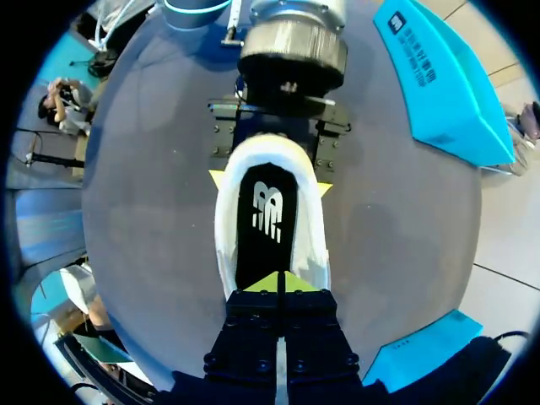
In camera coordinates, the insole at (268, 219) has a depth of 17 centimeters.
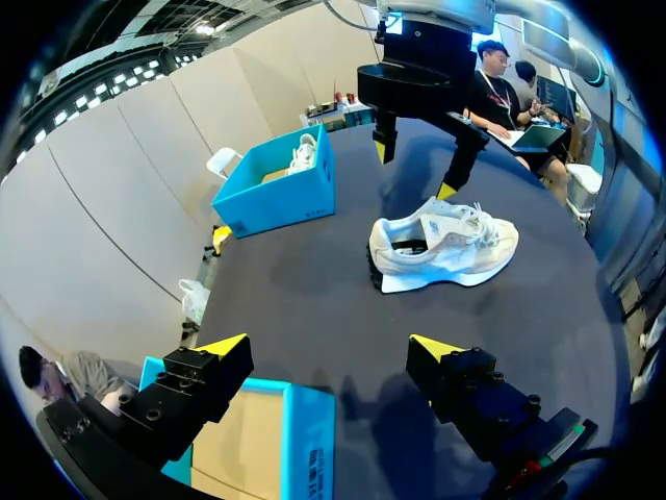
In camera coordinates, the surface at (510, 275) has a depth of 30 centimeters.
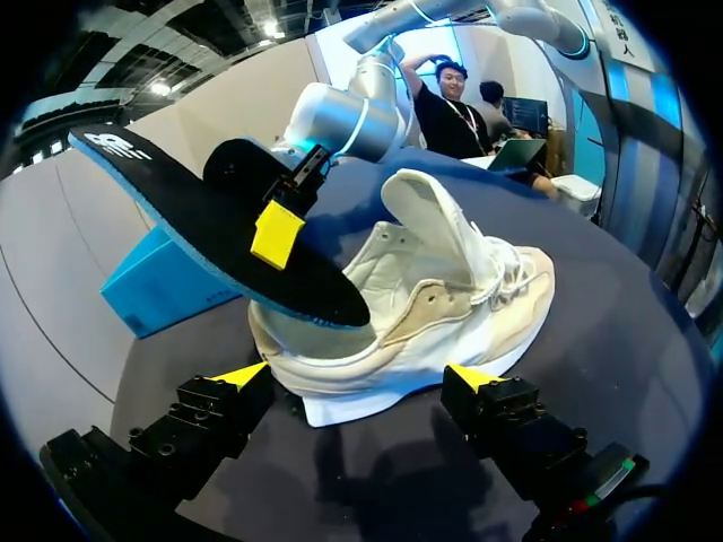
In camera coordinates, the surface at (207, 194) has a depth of 12 centimeters.
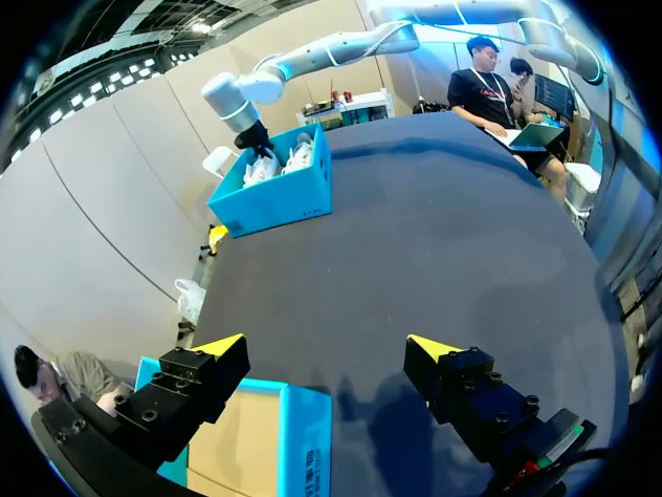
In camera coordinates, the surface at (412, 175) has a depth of 56 centimeters.
